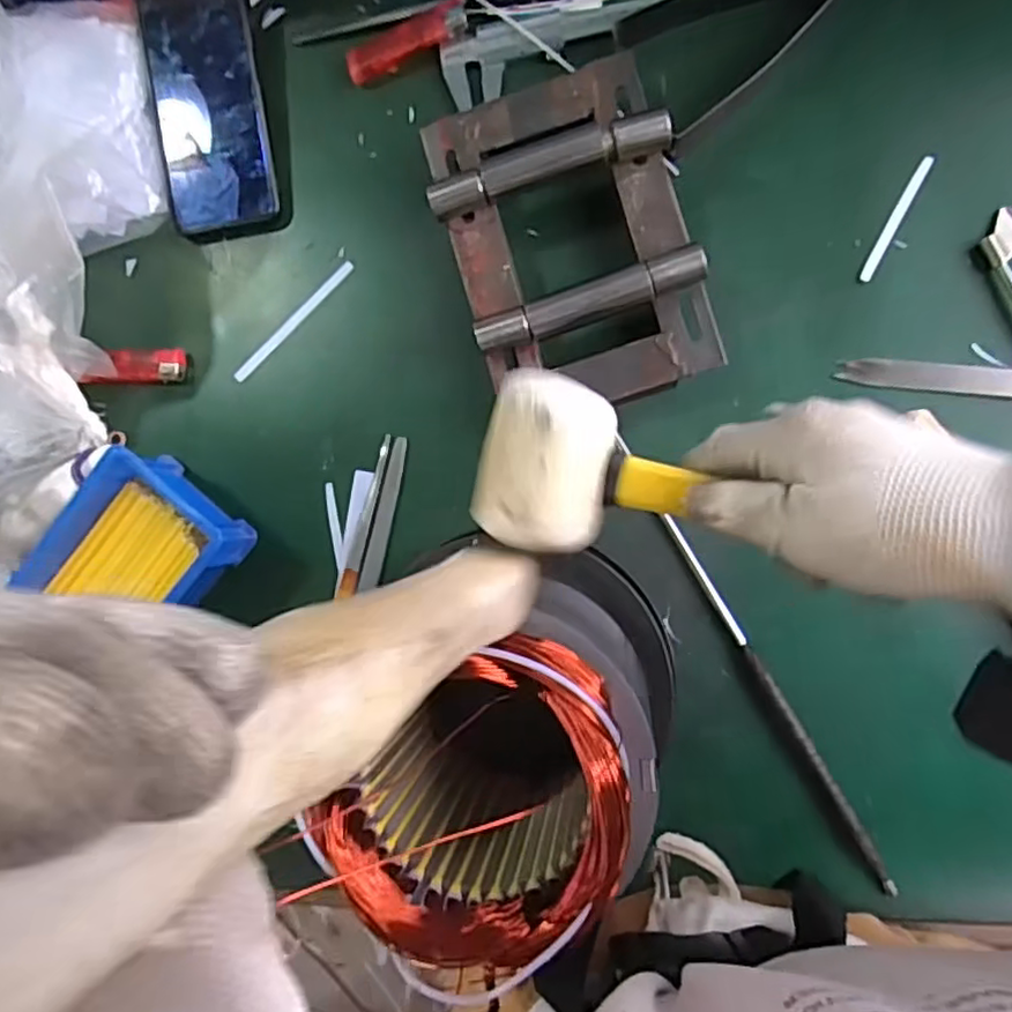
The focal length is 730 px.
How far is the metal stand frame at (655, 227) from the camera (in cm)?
43.4
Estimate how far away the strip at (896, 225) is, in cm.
42.5
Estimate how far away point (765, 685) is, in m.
0.430
